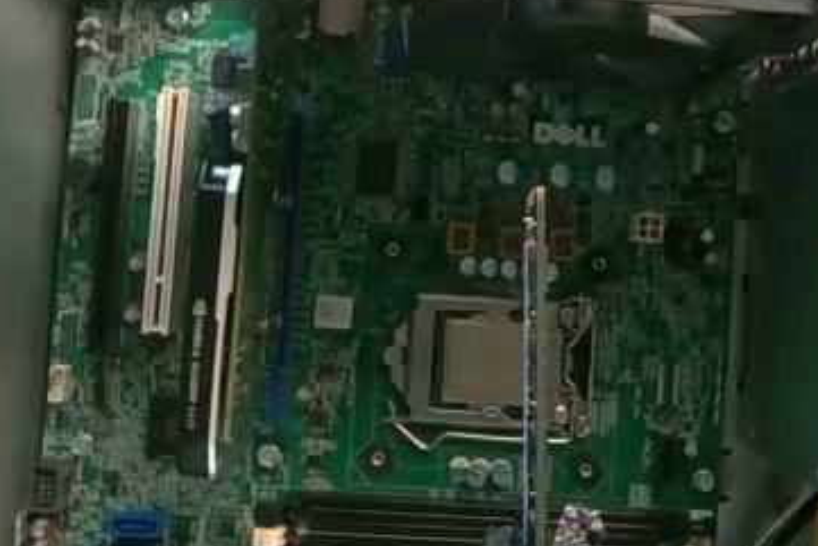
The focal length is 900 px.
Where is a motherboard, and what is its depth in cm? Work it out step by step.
Position in the image: (288, 347)
Endpoints: (53, 327), (723, 358)
Size in pixels = sqrt((723 - 53)^2 + (358 - 327)^2) = 671 px
Actual size ≈ 24.2 cm
Depth = focal length * actual size / size in pixels = 900 * 24.2 / 671 = 32.5 cm
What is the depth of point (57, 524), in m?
0.313
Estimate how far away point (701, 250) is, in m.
0.331
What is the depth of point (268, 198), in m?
0.277
